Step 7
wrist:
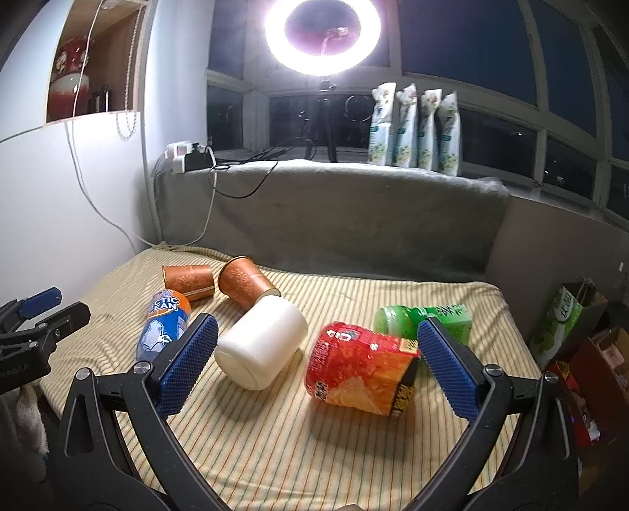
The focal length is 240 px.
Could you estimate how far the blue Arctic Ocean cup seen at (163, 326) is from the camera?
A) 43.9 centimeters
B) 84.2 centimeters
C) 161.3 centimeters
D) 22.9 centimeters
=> D)
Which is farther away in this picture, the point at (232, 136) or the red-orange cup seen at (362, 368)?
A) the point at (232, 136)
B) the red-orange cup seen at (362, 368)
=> A)
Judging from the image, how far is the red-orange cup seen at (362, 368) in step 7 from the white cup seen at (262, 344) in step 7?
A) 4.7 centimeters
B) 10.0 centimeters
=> B)
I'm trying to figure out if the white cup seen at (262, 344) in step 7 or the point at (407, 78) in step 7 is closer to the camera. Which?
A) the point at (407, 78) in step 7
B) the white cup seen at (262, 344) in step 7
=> B)
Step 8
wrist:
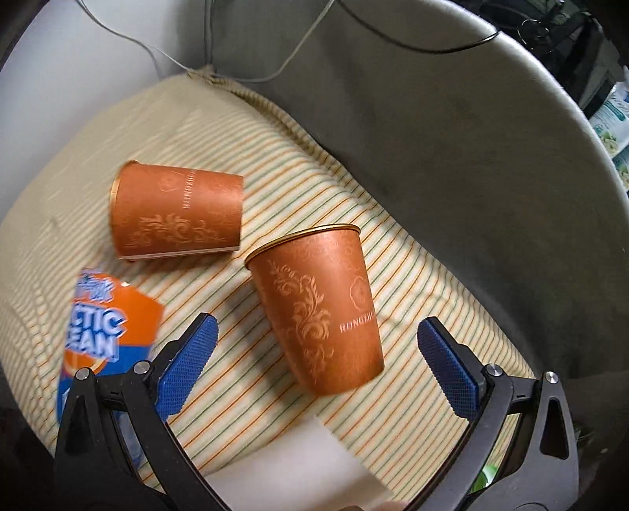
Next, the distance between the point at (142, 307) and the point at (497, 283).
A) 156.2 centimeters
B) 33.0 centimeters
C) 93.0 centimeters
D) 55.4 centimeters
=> B)
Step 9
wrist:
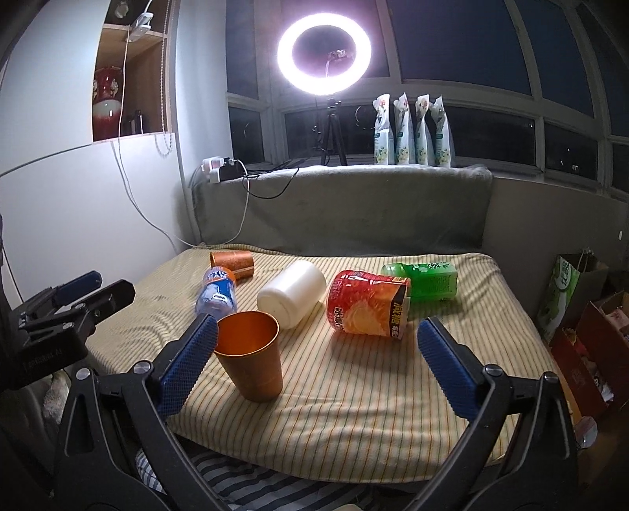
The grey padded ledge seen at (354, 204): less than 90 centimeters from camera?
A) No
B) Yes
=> B)
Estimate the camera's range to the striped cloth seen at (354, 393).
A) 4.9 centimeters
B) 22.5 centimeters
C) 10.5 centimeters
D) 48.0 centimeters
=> B)
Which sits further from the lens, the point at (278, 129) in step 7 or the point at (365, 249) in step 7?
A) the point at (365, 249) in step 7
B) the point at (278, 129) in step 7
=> B)
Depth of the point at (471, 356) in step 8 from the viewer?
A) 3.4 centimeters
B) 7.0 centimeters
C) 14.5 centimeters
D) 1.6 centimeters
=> B)
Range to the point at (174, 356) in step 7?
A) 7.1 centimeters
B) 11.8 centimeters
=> A)
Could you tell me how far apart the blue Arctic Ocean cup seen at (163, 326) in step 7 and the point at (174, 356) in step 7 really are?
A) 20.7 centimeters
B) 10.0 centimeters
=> A)
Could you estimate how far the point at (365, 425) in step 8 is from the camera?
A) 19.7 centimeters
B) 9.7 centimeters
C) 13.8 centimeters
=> C)
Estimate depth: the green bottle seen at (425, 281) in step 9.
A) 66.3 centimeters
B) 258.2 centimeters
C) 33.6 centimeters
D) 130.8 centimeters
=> C)
